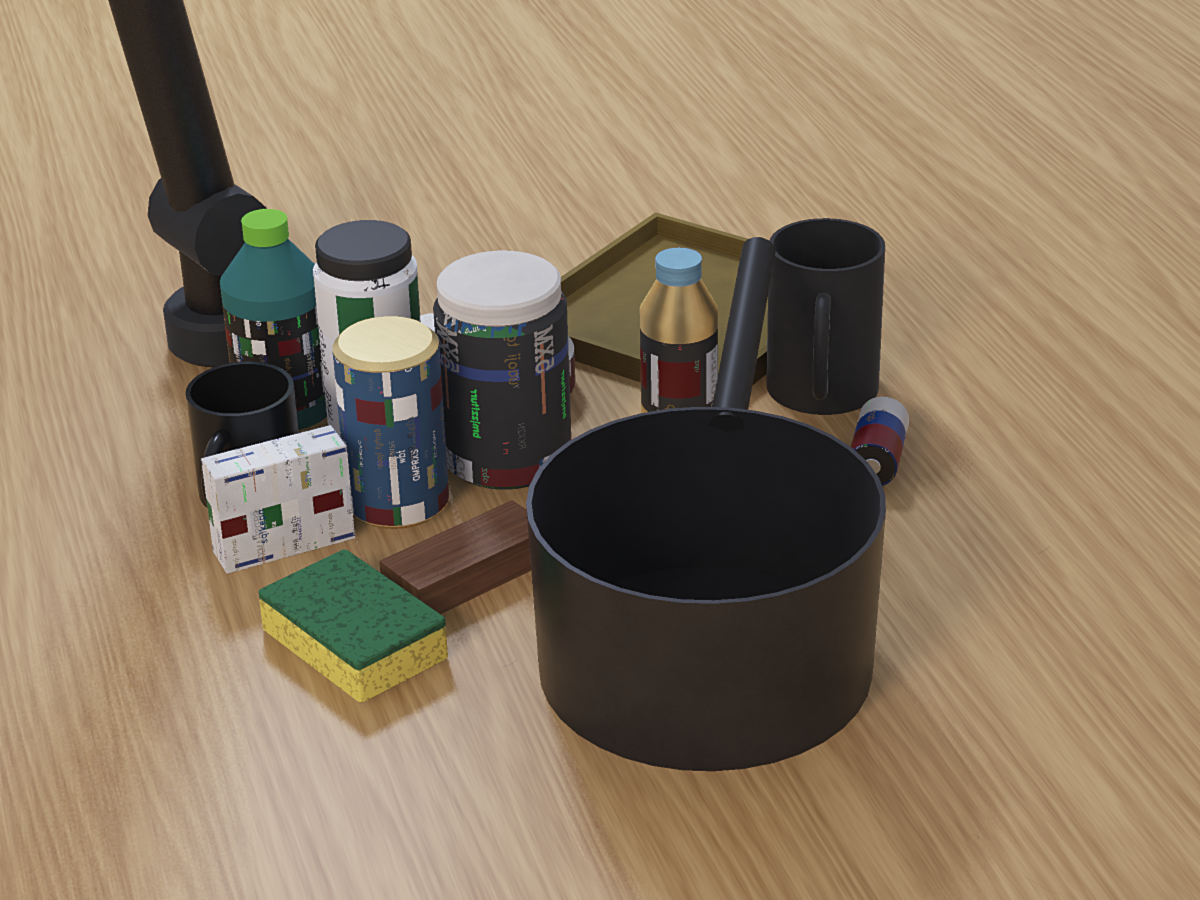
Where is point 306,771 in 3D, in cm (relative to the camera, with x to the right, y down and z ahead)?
(-16.2, 17.7, 131.9)

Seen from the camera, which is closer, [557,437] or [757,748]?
[757,748]

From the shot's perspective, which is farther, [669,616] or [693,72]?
[693,72]

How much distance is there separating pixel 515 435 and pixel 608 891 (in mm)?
385

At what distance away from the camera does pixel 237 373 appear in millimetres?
1555

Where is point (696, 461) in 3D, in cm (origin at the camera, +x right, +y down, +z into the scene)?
(5.8, 0.7, 143.3)

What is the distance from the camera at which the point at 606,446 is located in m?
1.41

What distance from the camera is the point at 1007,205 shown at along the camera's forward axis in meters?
1.89

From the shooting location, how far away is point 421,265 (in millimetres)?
1828

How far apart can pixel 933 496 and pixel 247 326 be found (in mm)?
464

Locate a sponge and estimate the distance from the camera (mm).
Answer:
(353, 624), 1384 mm

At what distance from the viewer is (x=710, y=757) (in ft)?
4.29

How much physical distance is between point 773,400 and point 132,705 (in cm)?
50.8

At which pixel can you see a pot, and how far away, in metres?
(708, 540), 1.461 metres

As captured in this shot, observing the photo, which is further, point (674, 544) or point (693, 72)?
point (693, 72)

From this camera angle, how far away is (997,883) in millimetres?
1231

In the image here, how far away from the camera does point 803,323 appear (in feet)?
5.24

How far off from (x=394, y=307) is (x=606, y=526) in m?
0.23

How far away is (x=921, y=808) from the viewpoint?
4.205 feet
